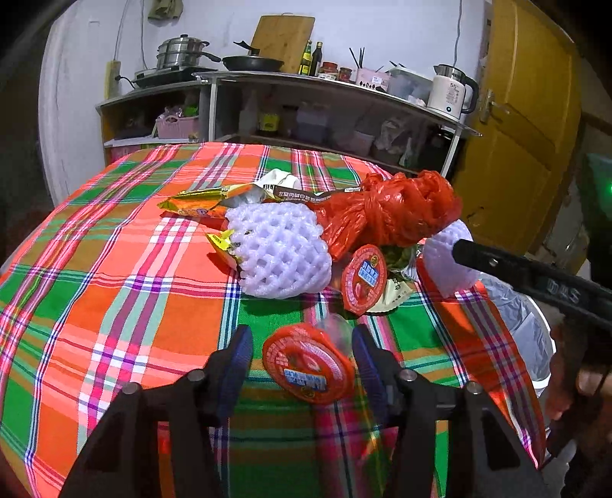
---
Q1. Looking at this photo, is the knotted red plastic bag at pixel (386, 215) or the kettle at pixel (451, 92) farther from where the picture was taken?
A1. kettle

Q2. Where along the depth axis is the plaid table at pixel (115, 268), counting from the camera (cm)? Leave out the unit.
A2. 15.1

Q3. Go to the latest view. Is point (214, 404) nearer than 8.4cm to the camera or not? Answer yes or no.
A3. Yes.

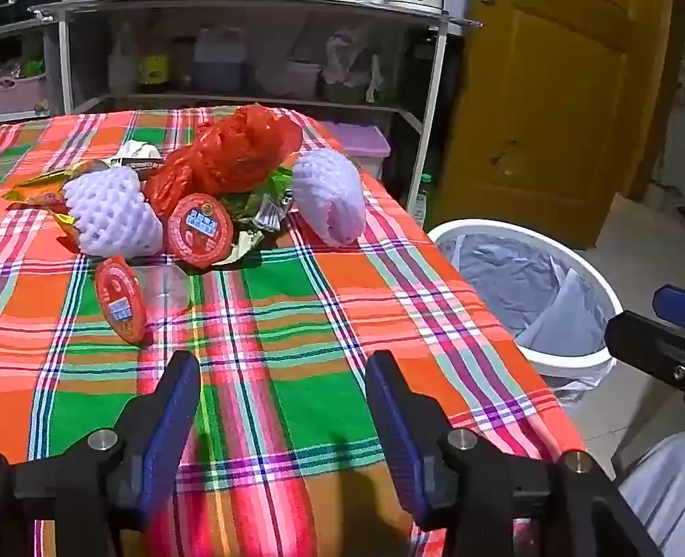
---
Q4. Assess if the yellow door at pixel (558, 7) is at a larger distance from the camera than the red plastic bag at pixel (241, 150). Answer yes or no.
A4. Yes.

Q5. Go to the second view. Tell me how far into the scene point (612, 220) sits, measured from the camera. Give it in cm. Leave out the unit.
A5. 191.1

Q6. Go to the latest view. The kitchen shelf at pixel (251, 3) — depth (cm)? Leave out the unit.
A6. 85.3

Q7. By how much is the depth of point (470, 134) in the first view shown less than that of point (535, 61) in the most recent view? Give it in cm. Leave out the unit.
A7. 32.4

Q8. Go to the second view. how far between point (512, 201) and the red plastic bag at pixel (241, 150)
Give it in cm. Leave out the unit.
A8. 131.9

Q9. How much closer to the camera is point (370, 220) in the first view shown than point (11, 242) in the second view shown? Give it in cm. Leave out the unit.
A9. 9.6

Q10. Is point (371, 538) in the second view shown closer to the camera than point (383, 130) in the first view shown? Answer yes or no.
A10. Yes.

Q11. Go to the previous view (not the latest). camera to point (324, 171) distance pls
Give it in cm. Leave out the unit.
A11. 38.7

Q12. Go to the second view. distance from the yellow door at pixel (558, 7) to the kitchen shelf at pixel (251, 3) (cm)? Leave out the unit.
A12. 94.5

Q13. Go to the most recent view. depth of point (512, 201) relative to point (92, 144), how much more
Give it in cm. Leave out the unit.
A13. 94.4

